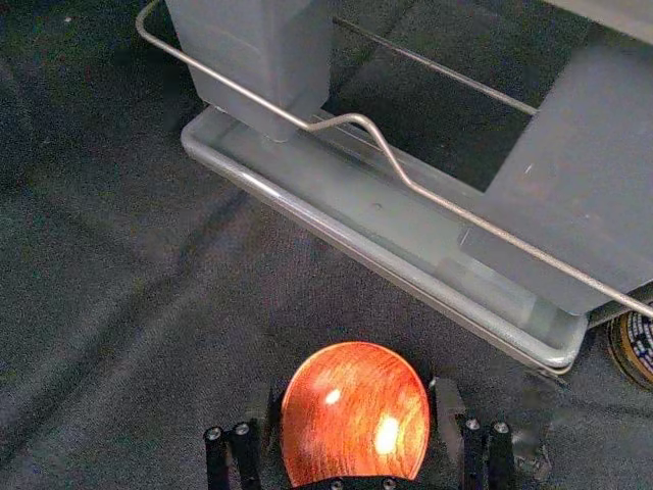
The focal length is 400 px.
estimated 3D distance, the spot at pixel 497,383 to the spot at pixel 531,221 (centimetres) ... 9.1
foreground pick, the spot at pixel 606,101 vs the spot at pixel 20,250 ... spot at pixel 606,101
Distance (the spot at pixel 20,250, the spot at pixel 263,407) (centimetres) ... 18.0
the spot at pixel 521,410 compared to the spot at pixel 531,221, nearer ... spot at pixel 531,221
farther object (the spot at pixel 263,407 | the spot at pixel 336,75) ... spot at pixel 336,75
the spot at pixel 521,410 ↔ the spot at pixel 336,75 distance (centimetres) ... 23.8
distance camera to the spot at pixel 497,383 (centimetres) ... 19.0
